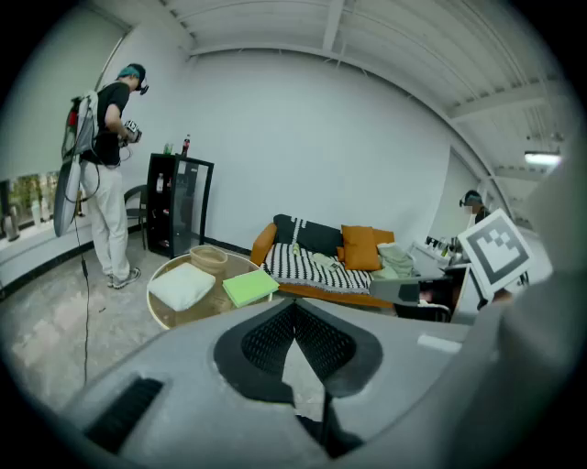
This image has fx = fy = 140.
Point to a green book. (249, 287)
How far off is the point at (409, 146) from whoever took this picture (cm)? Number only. 131
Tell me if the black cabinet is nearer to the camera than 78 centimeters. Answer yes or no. No
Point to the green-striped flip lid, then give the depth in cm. Not in the image
